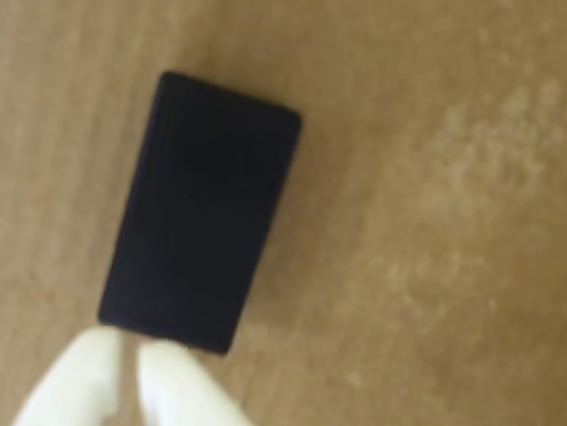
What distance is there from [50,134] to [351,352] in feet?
0.20

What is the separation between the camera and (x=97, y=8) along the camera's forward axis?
16.3cm

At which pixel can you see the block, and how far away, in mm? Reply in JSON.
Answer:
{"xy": [199, 231], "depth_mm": 152}

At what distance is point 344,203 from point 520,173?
2.9 centimetres

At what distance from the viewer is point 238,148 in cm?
15.1

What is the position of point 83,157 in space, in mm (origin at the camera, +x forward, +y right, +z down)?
(164, -31, -9)

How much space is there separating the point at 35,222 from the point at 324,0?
2.22 inches

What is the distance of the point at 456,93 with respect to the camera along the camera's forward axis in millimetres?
170

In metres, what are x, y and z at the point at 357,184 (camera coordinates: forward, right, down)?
(0.171, 0.012, -0.005)

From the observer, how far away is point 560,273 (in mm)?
182

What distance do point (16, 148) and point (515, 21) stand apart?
0.260ft

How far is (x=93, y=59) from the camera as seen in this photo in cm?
16.3

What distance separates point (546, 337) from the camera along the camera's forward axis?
18.7 centimetres

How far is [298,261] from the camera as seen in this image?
17.4cm

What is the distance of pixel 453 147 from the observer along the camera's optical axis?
0.17 metres
